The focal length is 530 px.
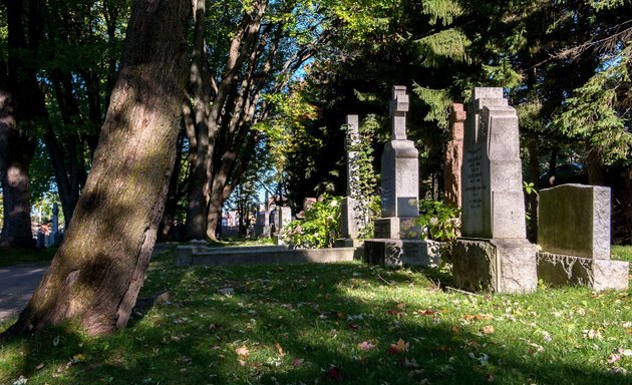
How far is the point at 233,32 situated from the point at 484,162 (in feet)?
59.3

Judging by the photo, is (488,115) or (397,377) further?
(488,115)

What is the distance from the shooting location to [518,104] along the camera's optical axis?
59.6 feet

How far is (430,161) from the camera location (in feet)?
71.9

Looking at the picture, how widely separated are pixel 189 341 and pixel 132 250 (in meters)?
0.97

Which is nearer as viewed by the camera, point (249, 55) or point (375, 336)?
point (375, 336)

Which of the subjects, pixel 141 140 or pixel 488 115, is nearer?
pixel 141 140

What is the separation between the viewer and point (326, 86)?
2862 cm

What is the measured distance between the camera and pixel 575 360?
389cm

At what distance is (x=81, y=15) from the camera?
22312mm

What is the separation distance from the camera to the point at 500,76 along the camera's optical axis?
1745cm

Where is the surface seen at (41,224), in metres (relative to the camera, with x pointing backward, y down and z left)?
(-64.88, 3.87, 33.61)

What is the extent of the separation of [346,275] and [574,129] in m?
9.22

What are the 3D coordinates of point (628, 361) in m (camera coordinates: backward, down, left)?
(-3.82, 1.22, -2.25)

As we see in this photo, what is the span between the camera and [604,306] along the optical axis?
5.67m

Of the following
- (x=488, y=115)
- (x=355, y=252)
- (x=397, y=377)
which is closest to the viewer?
(x=397, y=377)

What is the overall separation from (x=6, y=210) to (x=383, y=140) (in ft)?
47.1

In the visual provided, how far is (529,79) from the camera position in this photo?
64.7 feet

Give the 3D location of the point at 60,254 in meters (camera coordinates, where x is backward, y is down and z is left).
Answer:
(-4.75, 0.55, 2.29)

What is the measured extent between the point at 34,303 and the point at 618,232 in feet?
62.0

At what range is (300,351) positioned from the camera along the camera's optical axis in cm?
441

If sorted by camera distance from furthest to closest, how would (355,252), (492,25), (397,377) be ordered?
(492,25), (355,252), (397,377)

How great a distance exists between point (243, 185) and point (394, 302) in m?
41.8
